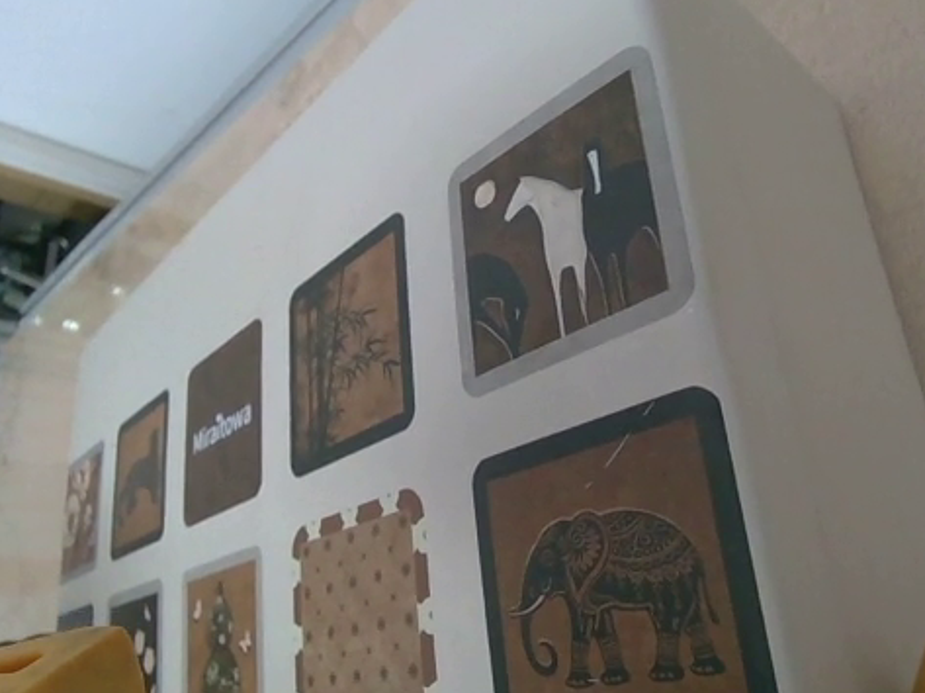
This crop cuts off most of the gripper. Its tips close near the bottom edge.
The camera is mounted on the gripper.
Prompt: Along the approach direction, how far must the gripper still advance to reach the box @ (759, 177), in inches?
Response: 1.7 inches.

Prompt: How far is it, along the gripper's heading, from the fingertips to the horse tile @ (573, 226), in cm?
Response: 3.2 centimeters.

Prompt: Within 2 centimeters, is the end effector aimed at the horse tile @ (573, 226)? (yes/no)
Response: No.

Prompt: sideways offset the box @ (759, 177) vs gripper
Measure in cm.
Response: 3.3 centimeters to the right.

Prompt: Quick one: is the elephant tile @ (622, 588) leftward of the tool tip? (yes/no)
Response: No.

